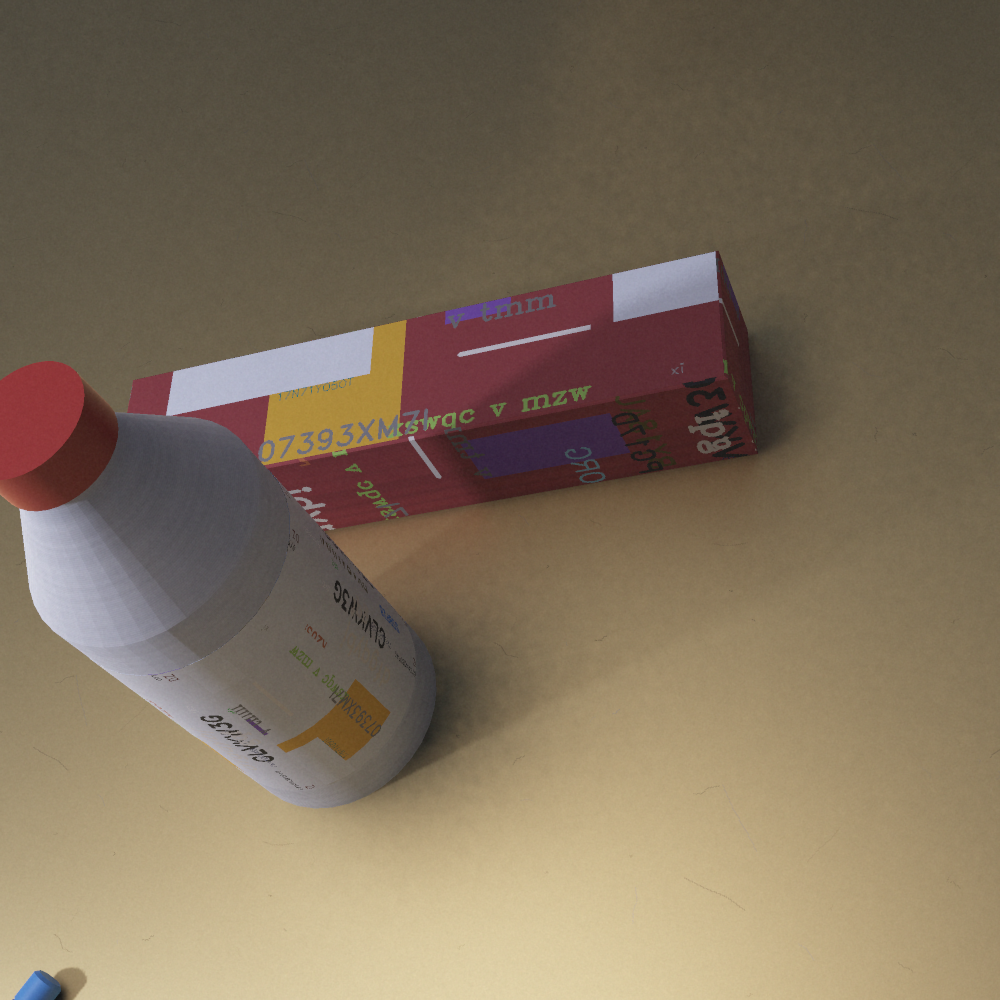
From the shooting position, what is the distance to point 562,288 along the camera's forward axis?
1.438 ft

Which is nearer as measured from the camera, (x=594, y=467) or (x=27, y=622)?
(x=594, y=467)

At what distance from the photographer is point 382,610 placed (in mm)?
406

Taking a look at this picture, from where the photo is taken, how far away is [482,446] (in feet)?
1.417

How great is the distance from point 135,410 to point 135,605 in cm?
15.5

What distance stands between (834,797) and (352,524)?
0.573ft

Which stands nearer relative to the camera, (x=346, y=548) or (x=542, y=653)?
(x=542, y=653)

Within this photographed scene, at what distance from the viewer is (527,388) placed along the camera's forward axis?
424 millimetres

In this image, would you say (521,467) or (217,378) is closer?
(521,467)

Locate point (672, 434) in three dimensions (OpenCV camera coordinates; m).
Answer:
(0.049, -0.019, 0.425)

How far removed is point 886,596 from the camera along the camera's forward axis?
396 mm

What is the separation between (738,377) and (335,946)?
0.625 ft

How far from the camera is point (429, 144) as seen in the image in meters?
0.551

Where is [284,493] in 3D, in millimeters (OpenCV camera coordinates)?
(-52, -2, 366)

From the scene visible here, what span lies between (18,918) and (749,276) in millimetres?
293

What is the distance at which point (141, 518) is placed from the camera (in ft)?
1.076

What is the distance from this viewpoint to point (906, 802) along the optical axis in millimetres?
367

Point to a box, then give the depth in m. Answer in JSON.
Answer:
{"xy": [490, 396], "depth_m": 0.427}
